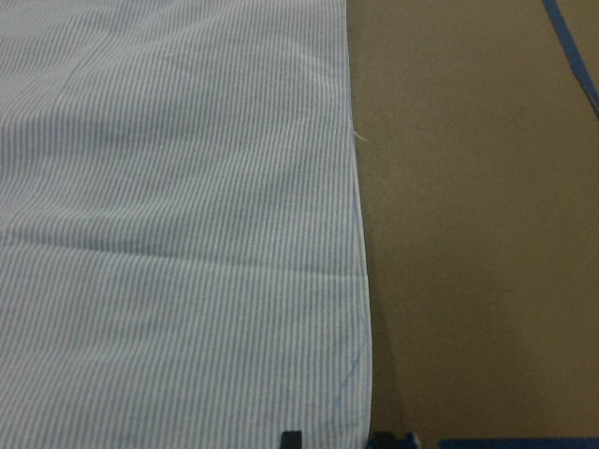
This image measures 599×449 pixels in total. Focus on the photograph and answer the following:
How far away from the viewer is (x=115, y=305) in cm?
18.1

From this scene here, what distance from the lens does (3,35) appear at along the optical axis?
253 millimetres

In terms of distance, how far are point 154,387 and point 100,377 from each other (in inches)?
0.85

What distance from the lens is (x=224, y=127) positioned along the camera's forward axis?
22.8 cm

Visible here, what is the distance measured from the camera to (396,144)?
23.2 cm

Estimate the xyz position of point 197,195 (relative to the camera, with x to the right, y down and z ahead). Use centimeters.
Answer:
(-5.0, -1.4, 20.8)

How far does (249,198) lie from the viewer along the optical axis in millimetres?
208

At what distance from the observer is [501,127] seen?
0.791ft

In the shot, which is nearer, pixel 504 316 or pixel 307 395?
pixel 307 395

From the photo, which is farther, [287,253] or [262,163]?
[262,163]

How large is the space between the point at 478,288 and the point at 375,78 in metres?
0.135

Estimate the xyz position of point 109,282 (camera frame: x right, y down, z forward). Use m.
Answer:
(-0.082, 0.025, 0.186)

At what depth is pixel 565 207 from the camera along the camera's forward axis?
21.8 cm

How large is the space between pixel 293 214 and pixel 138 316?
0.267 feet

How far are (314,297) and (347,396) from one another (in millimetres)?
42

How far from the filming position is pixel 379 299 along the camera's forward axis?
0.191 m

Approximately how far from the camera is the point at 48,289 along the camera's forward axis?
0.183 metres

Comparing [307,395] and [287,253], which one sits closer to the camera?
[307,395]

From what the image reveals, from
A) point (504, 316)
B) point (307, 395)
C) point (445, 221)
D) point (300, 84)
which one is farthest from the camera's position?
point (300, 84)

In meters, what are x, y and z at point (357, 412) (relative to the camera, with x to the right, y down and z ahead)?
(0.022, 0.072, 0.165)

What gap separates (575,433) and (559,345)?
3.4 cm

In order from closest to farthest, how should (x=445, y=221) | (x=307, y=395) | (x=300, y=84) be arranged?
1. (x=307, y=395)
2. (x=445, y=221)
3. (x=300, y=84)

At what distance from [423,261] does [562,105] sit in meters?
0.139
